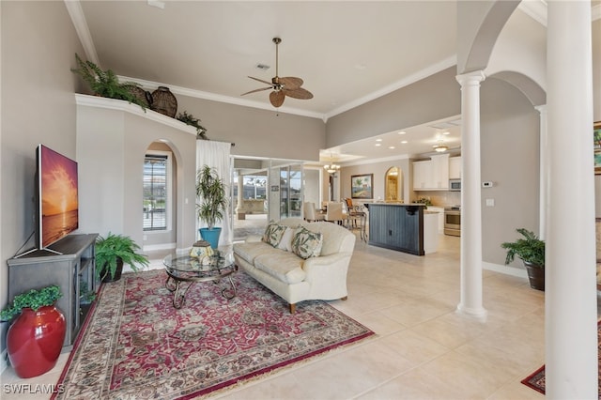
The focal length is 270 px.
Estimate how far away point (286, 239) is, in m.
3.998
